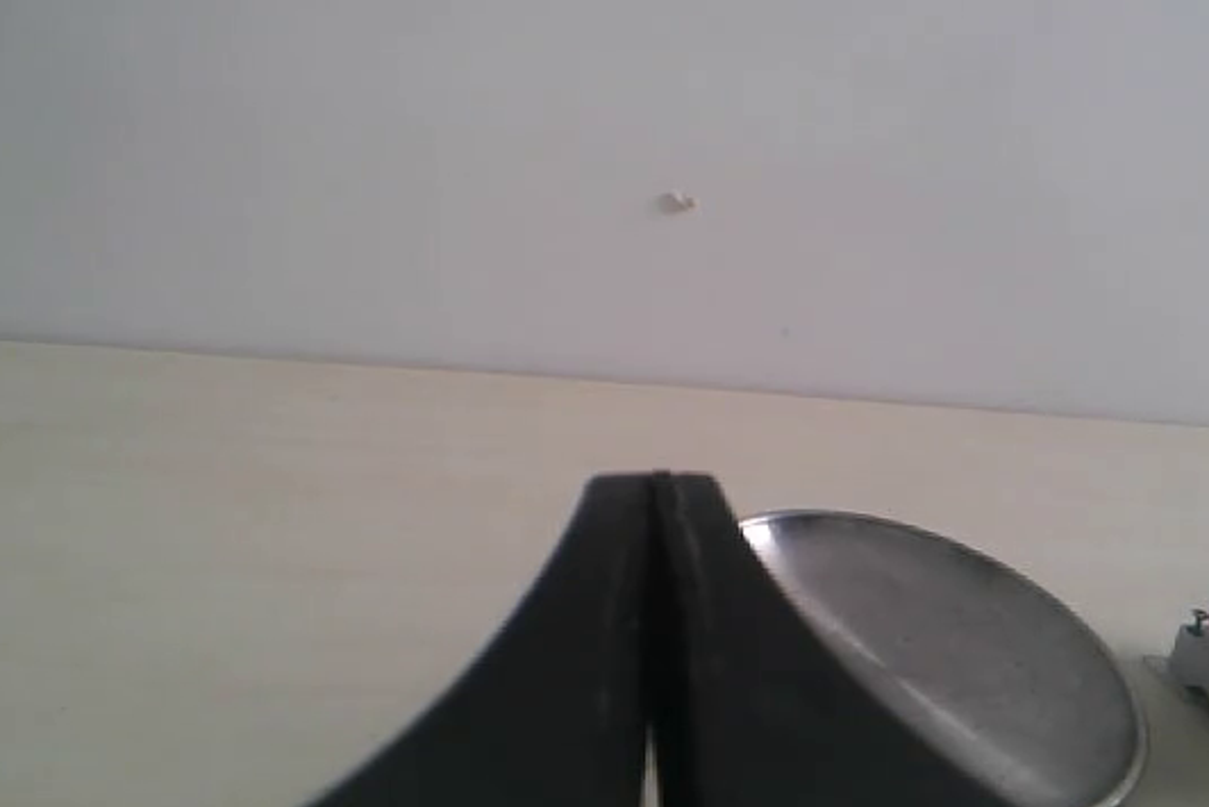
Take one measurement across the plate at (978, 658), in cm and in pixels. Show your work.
True span ≈ 18.5 cm
Edge pixels: (794, 512), (1133, 783)
Span in the image = √((1133 - 794)² + (783 - 512)²) = 434 px
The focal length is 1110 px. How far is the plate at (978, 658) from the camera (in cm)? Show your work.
Depth = focal length · true span / span in the image = 1110 · 18.5 / 434 = 47.3 cm
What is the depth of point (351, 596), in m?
0.482
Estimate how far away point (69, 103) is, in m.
0.614
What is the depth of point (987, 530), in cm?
61.9
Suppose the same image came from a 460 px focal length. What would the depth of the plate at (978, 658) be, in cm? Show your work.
Depth = focal length · true span / span in the image = 460 · 18.5 / 434 = 19.6 cm
